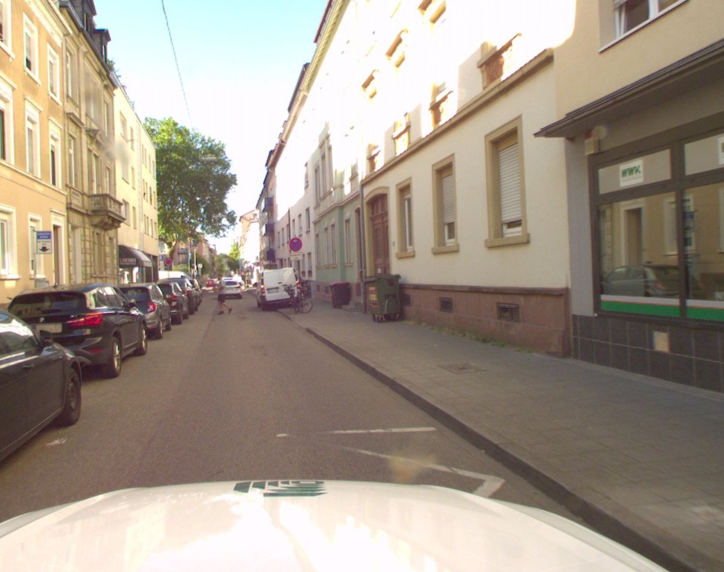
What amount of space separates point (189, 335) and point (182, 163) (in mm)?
56616

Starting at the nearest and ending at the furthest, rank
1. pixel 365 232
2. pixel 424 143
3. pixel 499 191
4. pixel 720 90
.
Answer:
1. pixel 720 90
2. pixel 499 191
3. pixel 424 143
4. pixel 365 232

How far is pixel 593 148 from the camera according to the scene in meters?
8.05

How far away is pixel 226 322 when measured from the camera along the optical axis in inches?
749

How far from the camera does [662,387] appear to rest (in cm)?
670

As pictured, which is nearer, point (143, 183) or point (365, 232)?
point (365, 232)

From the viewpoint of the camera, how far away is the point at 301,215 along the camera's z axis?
125 feet

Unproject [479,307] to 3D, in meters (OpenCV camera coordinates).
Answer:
(2.26, 0.43, 11.64)

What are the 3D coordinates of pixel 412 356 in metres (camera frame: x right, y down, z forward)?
(0.78, 1.17, 9.70)

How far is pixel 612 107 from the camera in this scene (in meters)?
7.08

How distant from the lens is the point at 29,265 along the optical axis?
652 inches

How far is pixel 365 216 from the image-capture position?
66.1 ft

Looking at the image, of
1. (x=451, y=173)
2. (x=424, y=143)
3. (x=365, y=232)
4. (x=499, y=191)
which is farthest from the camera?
(x=365, y=232)

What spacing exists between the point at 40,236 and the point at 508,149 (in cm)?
1420

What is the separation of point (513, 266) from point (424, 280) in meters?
4.48

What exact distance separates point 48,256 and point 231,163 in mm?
59428

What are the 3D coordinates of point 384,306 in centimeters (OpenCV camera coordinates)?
(51, 57, 1585)

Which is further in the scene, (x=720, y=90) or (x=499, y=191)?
(x=499, y=191)

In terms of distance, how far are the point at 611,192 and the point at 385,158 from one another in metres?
10.5

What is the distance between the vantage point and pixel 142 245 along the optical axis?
39890 mm

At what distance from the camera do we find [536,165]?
9.48 metres

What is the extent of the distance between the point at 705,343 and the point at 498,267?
4.54 meters

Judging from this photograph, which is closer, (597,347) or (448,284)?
(597,347)
